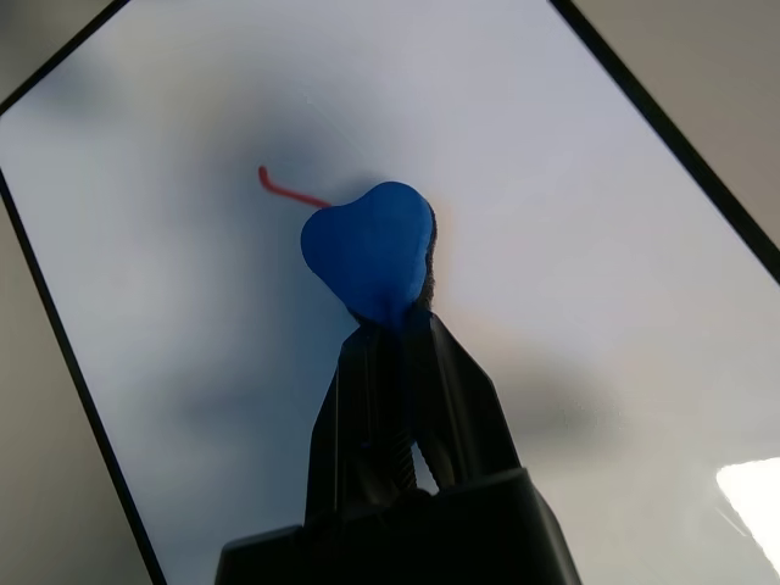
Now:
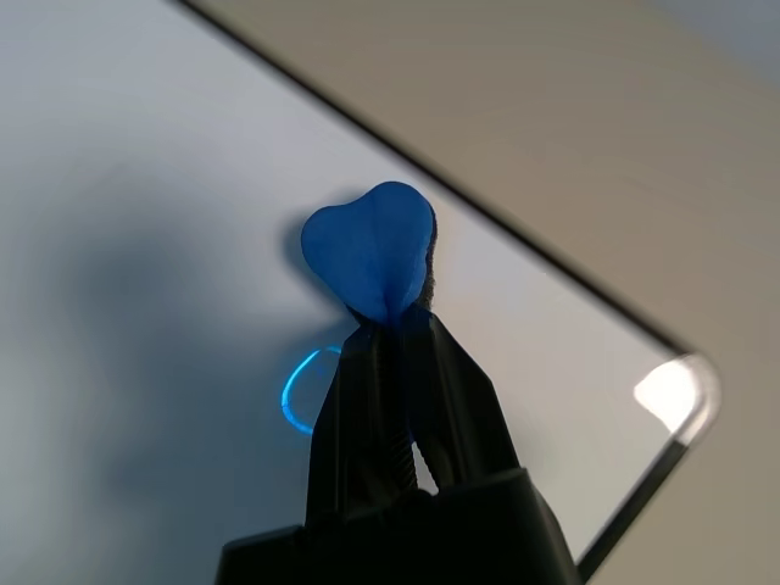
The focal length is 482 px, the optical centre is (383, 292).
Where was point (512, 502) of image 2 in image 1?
on the gripper
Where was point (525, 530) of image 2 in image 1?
on the gripper
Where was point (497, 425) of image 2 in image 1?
on the gripper
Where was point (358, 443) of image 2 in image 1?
on the gripper
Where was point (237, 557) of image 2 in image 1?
on the gripper
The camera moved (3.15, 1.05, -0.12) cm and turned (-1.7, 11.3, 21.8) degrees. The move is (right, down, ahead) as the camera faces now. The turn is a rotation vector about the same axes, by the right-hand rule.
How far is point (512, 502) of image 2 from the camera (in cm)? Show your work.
Same point in image 1: it moves with the camera, so can't triangulate
Depth ≈ 6.3 cm
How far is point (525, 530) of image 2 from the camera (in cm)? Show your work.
Same point in image 1: it moves with the camera, so can't triangulate
Depth ≈ 6.0 cm
